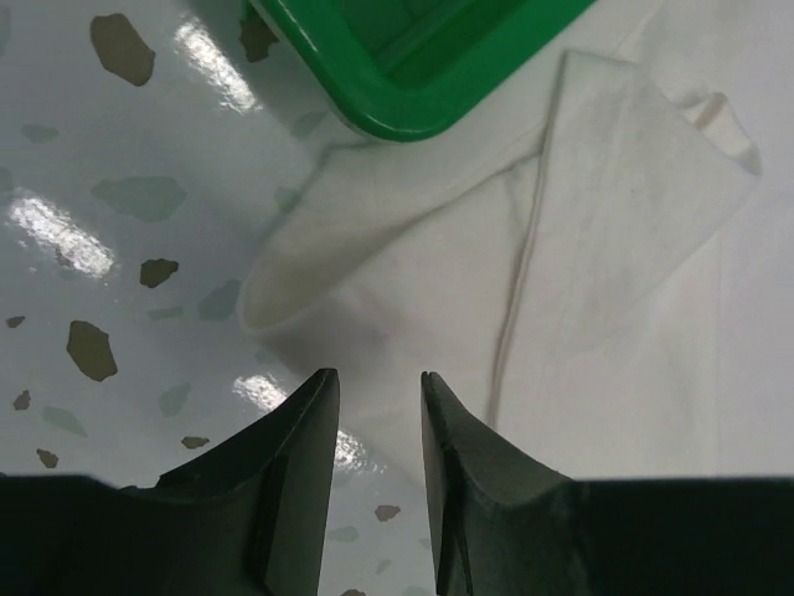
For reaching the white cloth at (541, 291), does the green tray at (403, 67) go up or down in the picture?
Down.
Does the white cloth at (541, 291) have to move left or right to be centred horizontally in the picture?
Left.
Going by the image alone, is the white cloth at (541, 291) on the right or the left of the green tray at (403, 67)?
Right.
